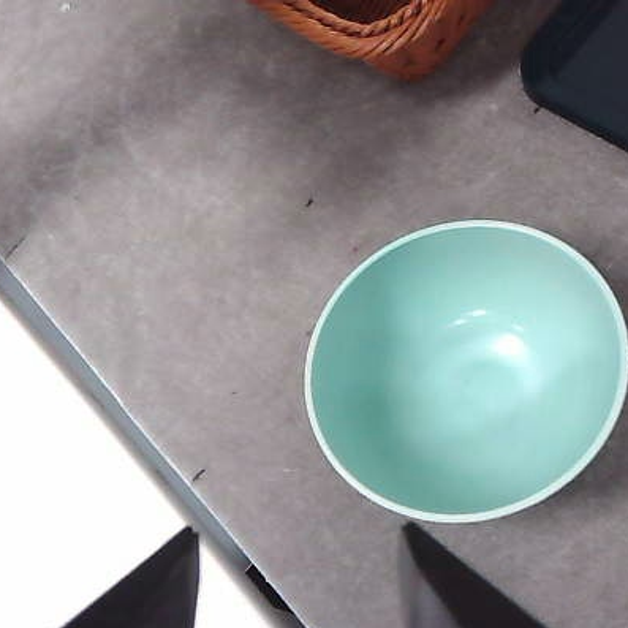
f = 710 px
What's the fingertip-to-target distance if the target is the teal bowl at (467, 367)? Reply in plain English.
From the end effector fingertips to the teal bowl at (467, 367) it is 21.1 centimetres.
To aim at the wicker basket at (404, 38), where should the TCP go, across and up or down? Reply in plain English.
Along its own axes, the gripper should go toward the wicker basket at (404, 38) by 4.9 centimetres to the right and 9.8 centimetres up.
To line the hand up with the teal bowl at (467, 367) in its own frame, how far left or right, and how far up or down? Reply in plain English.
The sideways and vertical offset from the gripper's axis to the teal bowl at (467, 367) is 7.6 centimetres to the right and 3.9 centimetres down.
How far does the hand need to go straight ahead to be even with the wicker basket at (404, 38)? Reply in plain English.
The approach-axis offset between the TCP and the wicker basket at (404, 38) is 25.3 centimetres.
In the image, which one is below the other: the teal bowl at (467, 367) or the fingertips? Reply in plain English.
The fingertips appear below the teal bowl at (467, 367) in the image.
